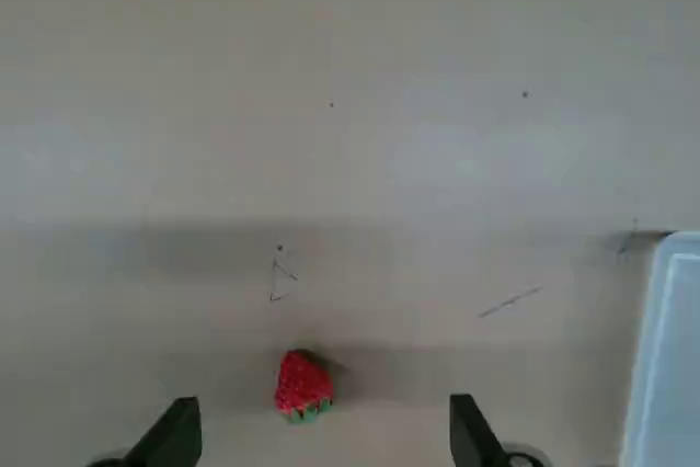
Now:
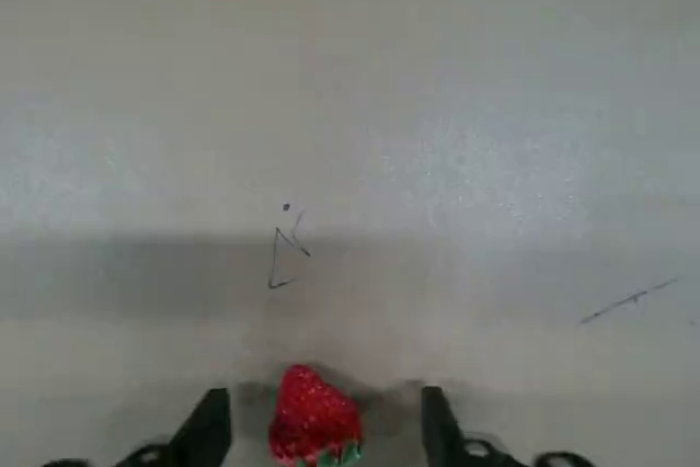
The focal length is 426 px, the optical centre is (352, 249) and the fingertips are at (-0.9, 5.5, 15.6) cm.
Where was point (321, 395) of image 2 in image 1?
[307, 371]
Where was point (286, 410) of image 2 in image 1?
[284, 379]
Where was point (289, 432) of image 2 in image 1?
[286, 393]
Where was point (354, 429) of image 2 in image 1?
[328, 391]
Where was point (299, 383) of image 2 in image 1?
[293, 363]
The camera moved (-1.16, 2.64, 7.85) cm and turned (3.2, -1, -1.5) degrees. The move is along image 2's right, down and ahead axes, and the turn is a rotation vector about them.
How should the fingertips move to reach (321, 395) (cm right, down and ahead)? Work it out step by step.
Same point in image 1: (307, 371)
Lens distortion: small
Without the rotation = (307, 371) rotated by (-3.2, 1, 1.5) degrees = (310, 396)
Parallax in x = 310 - 321 = -11 px
Pixels from centre = 310 - 352 = -42 px
Depth = (focal length * move right - pixels from centre * move ahead) / parallax = (426 * (-1.16) - (-42) * 7.85) / (-11) = (-494.16 - (-329.7)) / (-11) = -164.46 / (-11) = 15.0 cm
Right of the camera = (x - centre x) * depth / focal length = (321 - 352) * 15.0 / 426 = -1.1 cm
Down from the camera = (y - centre y) * depth / focal length = (395 - 249) * 15.0 / 426 = 5.1 cm
From the fingertips = (right, down, depth) - fingertips = (-1.1, 5.1, 15.0) - (-0.9, 5.5, 15.6) = (-0.2, -0.4, -0.6) cm
Is that point where the fingertips would close? yes
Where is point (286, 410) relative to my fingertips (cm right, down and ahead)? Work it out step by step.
Same point in image 1: (284, 379)
Lens distortion: small
Without the rotation = (284, 379) rotated by (-3.2, 1, 1.5) degrees = (287, 403)
Parallax in y = 403 - 410 = -7 px, too small to triangulate
Estimated depth ≈ 14.3 cm
Right of the camera = (x - centre x) * depth / focal length = (286 - 352) * 14.3 / 426 = -2.2 cm
Down from the camera = (y - centre y) * depth / focal length = (410 - 249) * 14.3 / 426 = 5.4 cm
From the fingertips = (right, down, depth) - fingertips = (-2.2, 5.4, 14.3) - (-0.9, 5.5, 15.6) = (-1.3, -0.1, -1.3) cm
Is that point where the fingertips would close? yes
